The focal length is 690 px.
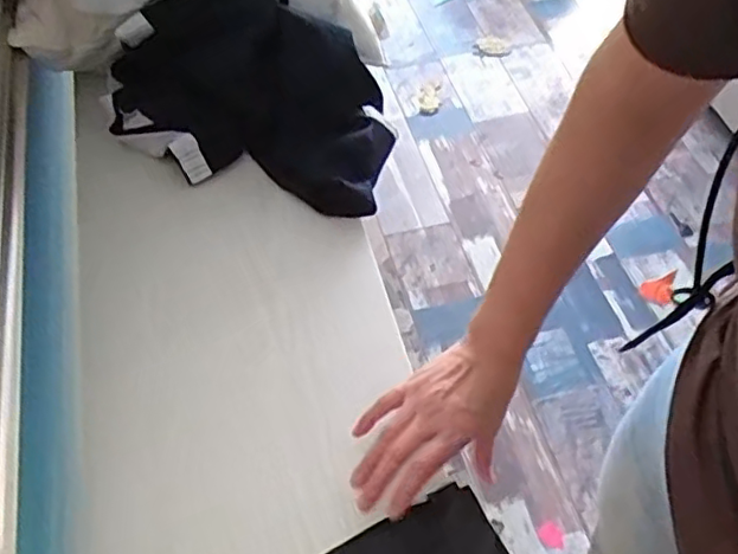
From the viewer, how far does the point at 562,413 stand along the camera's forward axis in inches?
53.12

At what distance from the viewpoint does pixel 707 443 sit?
0.42m

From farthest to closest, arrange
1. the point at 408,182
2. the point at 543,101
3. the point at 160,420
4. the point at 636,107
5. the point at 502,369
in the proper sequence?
the point at 543,101, the point at 408,182, the point at 160,420, the point at 502,369, the point at 636,107

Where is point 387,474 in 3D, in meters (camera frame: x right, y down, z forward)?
(0.014, 0.150, 0.531)

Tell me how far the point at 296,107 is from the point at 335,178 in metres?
0.10

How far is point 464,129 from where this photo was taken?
181.0 cm

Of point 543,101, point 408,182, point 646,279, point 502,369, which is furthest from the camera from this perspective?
point 543,101

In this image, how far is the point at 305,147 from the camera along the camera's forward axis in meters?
0.73

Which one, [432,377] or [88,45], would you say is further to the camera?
[88,45]

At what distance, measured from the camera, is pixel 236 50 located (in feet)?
2.23

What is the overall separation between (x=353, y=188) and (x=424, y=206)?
0.96m

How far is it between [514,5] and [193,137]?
1.66 metres

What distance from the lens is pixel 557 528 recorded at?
1234 mm

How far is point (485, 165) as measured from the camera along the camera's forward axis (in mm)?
1686

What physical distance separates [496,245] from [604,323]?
0.941 feet

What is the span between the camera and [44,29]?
685 mm

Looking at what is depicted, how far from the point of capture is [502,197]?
1.66 meters

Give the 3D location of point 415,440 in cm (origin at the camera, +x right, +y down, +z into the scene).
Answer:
(3.5, 12.6, 53.7)

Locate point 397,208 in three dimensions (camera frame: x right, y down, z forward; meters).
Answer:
(0.066, -0.159, 1.623)

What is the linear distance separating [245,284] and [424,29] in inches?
60.41

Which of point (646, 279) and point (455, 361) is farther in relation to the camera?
point (646, 279)

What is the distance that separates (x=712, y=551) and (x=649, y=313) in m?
1.19
